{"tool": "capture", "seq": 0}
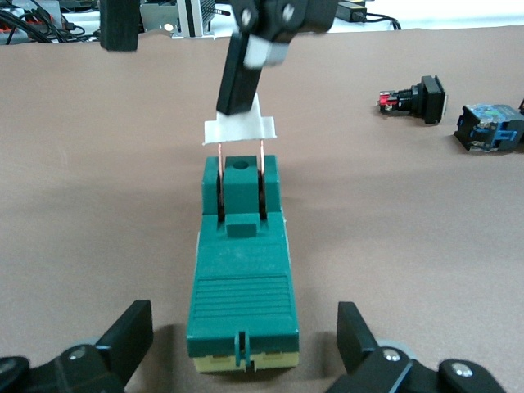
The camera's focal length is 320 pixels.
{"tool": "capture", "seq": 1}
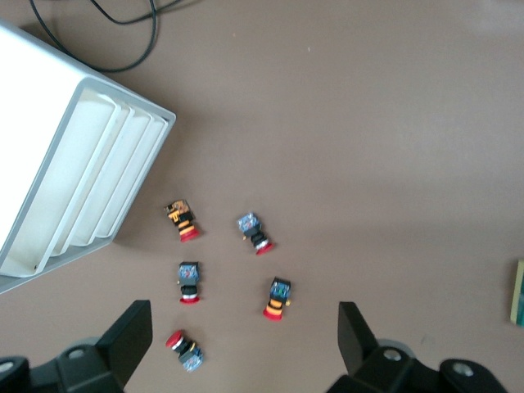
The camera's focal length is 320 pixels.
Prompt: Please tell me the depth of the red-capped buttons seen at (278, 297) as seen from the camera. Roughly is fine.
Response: 24 in

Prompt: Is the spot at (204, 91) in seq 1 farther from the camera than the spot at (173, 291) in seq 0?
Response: yes

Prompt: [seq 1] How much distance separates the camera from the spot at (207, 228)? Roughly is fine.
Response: 24 in

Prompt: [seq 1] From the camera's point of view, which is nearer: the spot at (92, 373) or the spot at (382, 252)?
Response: the spot at (92, 373)

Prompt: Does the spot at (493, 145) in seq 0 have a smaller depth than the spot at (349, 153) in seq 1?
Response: yes

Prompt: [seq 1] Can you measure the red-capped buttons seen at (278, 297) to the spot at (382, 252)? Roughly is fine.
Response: 8 in

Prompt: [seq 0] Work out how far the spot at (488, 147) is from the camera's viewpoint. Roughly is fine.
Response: 11 in

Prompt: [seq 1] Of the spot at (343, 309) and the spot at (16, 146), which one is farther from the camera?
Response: the spot at (16, 146)

